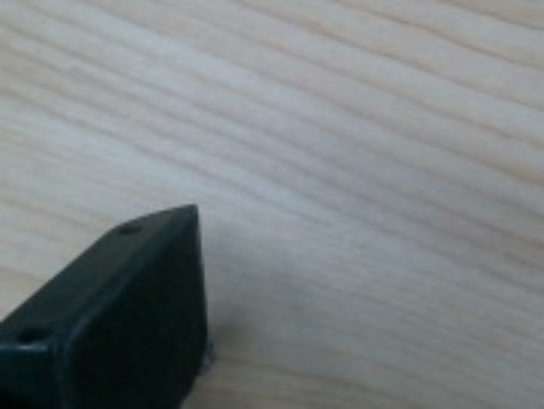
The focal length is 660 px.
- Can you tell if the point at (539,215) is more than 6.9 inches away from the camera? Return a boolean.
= False
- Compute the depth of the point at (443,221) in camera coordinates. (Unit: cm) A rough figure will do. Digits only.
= 11
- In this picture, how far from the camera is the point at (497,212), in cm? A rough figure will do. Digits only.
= 11
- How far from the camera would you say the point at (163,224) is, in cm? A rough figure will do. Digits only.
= 9
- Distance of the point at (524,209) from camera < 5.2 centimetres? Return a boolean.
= False
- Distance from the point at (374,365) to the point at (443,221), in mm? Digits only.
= 27
